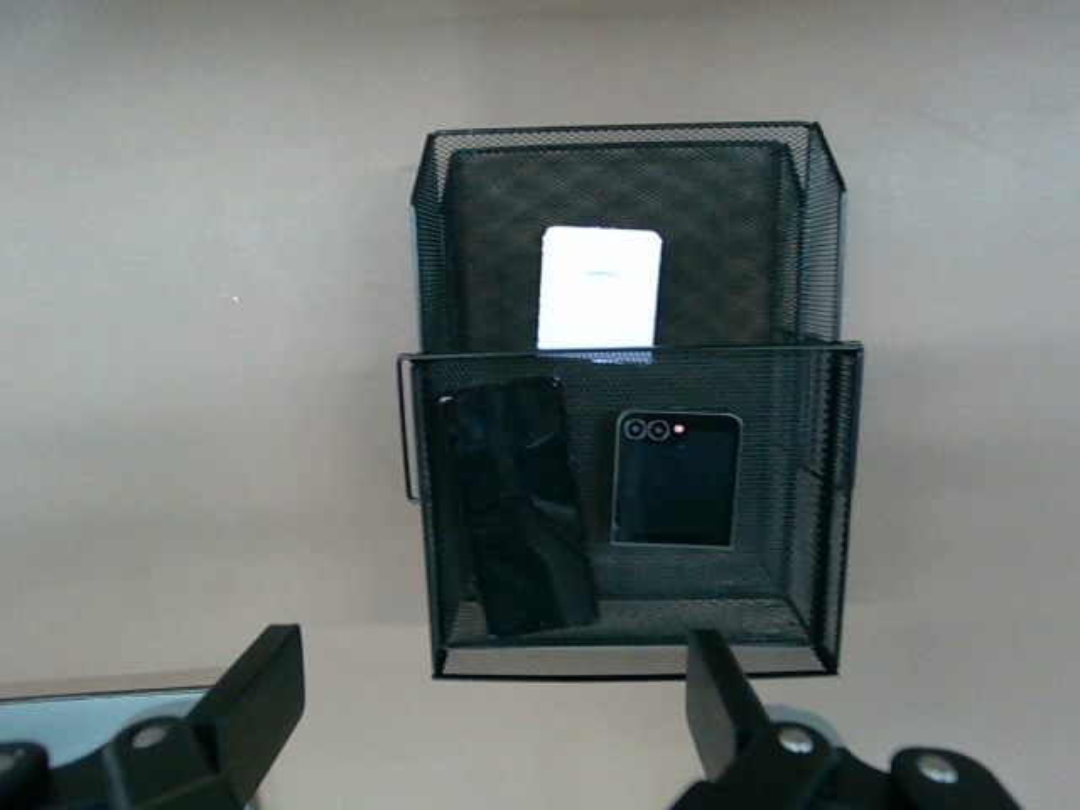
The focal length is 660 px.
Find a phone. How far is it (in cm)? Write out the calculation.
Pixel: (677, 456)
Opposite edges: (673, 546), (679, 411)
Apparent size = √((679 - 673)² + (546 - 411)²) = 135 px
Actual size ≈ 8.3 cm
Depth = focal length × actual size / apparent size = 660 × 8.3 / 135 = 40.6 cm
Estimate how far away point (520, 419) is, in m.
0.376
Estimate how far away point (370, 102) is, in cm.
47.6
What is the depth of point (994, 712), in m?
0.551
